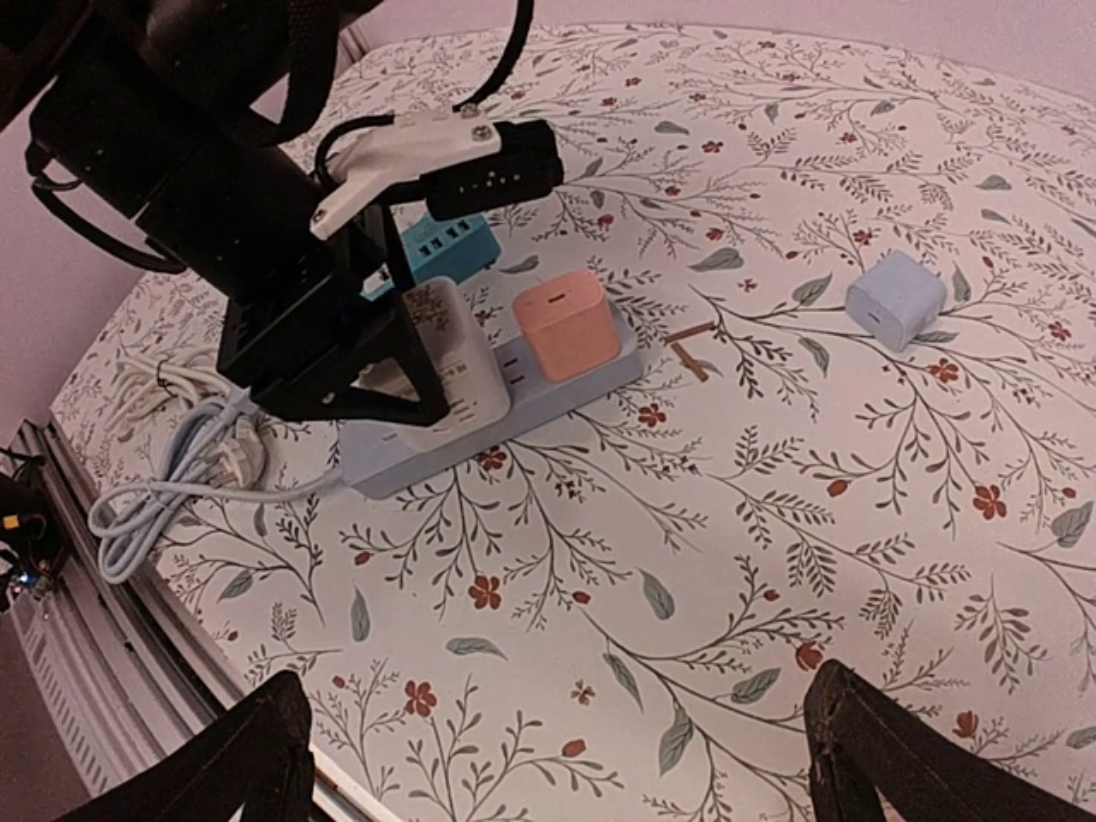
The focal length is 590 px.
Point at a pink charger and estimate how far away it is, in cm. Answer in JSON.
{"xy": [565, 317], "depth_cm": 26.6}
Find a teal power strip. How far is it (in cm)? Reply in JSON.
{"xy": [454, 249], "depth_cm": 37.9}
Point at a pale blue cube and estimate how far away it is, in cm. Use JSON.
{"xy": [896, 300], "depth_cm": 26.2}
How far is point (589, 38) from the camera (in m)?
0.565
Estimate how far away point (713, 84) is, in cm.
45.2
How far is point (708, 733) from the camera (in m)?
0.213
